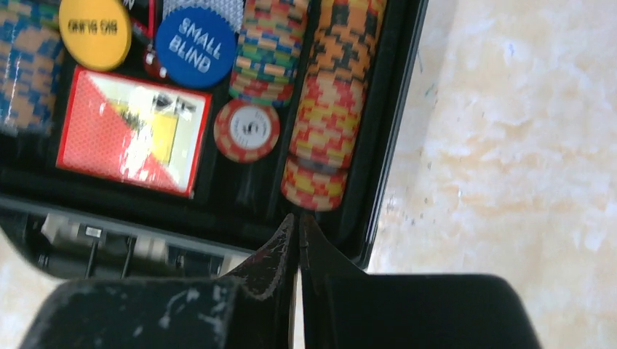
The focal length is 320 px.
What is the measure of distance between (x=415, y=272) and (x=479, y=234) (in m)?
0.054

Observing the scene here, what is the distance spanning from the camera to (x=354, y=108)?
7.26 inches

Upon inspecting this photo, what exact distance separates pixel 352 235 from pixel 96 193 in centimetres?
16.1

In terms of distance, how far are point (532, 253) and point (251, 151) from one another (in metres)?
0.217

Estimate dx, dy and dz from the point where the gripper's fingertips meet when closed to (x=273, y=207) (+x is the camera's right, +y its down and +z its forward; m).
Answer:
(-0.019, 0.000, 0.055)

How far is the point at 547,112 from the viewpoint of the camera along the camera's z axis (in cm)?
22.4

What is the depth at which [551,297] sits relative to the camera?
231 mm

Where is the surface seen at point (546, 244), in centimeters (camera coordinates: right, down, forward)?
(17.6, 5.0, 22.9)

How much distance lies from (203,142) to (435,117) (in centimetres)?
16.2

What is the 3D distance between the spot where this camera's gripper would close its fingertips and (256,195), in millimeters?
70

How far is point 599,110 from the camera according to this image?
22.4 centimetres

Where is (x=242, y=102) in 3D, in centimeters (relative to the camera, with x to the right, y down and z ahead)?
(-4.2, -4.7, 19.8)

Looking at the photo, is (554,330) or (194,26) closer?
(194,26)

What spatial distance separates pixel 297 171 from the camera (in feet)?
0.611

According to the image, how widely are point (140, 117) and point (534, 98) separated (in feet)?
0.889

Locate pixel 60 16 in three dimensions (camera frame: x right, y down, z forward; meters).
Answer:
(-0.152, -0.098, 0.191)

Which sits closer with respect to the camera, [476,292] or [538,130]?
[476,292]

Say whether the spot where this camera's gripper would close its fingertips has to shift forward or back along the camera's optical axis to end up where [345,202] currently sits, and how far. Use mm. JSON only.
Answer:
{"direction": "forward", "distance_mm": 44}

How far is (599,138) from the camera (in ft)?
0.738

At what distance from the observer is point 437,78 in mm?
224

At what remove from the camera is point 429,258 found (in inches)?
9.08

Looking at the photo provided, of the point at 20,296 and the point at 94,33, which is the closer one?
the point at 94,33

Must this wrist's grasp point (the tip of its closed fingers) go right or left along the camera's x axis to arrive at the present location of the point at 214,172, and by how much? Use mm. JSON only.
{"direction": "left", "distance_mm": 57}

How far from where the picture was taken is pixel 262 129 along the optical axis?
8.12 inches

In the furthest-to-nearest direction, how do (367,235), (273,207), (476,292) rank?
(273,207) → (367,235) → (476,292)

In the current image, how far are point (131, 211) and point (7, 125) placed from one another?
87mm

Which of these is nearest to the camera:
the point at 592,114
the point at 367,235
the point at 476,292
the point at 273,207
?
the point at 476,292
